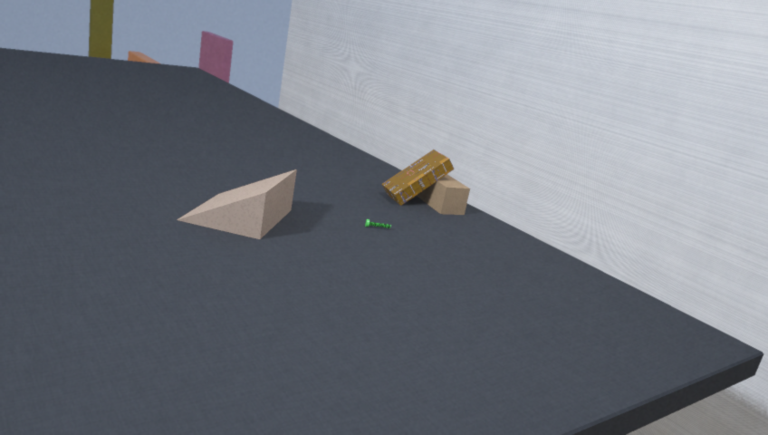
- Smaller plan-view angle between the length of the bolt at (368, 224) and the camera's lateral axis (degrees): 5
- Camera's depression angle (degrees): 18
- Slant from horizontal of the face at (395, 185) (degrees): 39
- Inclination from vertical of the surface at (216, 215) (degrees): 0
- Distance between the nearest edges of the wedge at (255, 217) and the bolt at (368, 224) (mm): 96
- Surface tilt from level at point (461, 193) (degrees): 89
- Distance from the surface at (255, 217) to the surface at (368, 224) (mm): 158
